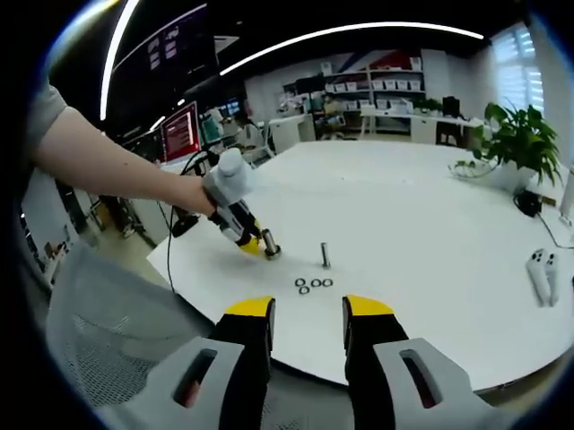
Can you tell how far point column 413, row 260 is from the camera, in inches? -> 12.3 in
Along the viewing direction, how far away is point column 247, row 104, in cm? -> 536.5 cm
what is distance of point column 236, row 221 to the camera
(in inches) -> 12.7 in
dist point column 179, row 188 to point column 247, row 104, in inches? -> 254.6 in
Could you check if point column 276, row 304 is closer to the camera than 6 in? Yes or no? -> No
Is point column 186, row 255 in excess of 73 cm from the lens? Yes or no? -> No
